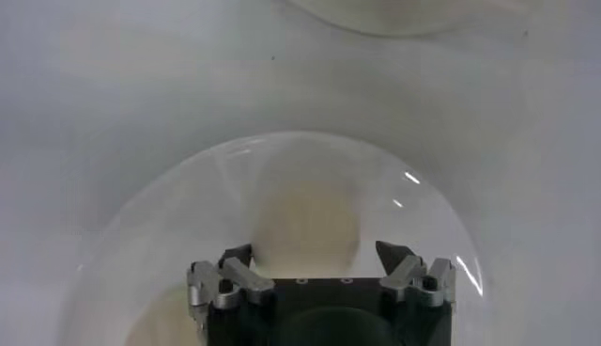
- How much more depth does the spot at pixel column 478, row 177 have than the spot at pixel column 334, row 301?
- 12.4 cm
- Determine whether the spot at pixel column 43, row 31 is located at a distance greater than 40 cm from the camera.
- no
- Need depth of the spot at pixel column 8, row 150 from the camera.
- 20.2 cm
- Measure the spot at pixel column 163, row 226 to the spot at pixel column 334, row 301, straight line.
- 13.0 cm
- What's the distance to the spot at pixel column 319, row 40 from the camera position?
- 24.1 cm
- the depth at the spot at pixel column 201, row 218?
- 21.8 cm
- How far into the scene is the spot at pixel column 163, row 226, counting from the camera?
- 21.1 cm
